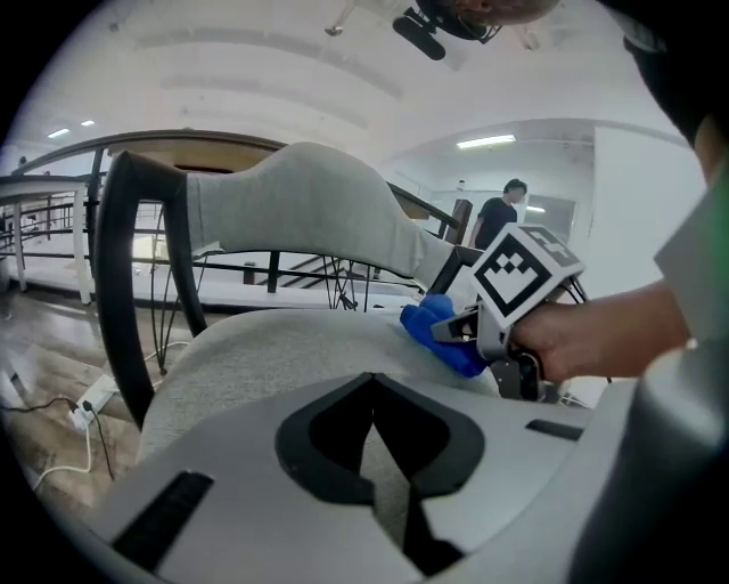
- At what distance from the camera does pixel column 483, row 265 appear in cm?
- 14.1 cm
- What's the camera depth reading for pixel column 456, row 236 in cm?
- 162.8 cm
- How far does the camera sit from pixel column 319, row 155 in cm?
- 32.1 cm
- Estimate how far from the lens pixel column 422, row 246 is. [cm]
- 38.9 cm
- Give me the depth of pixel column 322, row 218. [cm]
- 36.7 cm
